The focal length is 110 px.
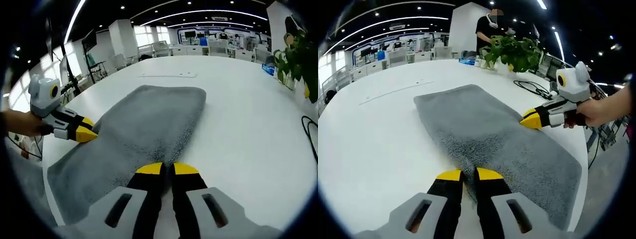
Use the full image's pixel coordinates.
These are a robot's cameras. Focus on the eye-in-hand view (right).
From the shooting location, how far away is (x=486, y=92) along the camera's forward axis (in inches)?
10.51

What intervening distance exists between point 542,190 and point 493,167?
0.079 meters

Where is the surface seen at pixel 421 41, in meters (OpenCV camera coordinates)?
(-1.613, -2.460, 2.265)

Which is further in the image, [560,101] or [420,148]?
[560,101]

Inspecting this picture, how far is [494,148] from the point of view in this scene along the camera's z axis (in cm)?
14.1

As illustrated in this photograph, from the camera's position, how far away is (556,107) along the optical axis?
0.544ft

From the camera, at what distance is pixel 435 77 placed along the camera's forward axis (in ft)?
1.299

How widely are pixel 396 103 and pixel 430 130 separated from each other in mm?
157

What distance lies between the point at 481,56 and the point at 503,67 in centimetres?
16.0

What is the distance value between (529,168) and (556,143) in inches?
4.24

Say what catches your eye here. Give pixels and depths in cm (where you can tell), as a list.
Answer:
- person (489, 27)
- black cable (534, 89)
- grey fluffy towel (487, 134): 15.8 cm
- white table (372, 129)
- potted plant (516, 49): 45.1 cm

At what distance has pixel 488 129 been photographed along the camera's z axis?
0.167 m

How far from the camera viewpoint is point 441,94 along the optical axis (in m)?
0.222

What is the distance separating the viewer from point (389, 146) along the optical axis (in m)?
0.125

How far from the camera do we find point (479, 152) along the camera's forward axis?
0.131m

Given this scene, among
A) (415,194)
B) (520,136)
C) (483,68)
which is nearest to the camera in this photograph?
(415,194)

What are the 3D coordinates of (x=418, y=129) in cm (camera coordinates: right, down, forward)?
(-9.7, 1.4, 16.5)

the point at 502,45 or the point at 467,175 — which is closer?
the point at 467,175
